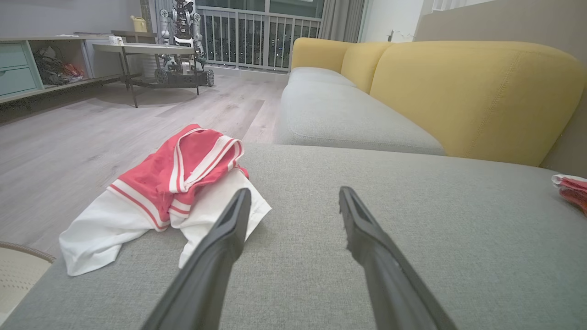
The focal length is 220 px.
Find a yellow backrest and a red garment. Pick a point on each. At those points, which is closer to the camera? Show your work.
Yellow backrest: pixel (488, 93), depth ≈ 65.8 cm
Red garment: pixel (198, 155), depth ≈ 29.2 cm
Compare the depths: 29.2 < 65.8
Closer to the camera: red garment
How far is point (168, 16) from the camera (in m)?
2.40
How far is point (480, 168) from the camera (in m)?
0.49
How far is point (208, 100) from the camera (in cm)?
229.4
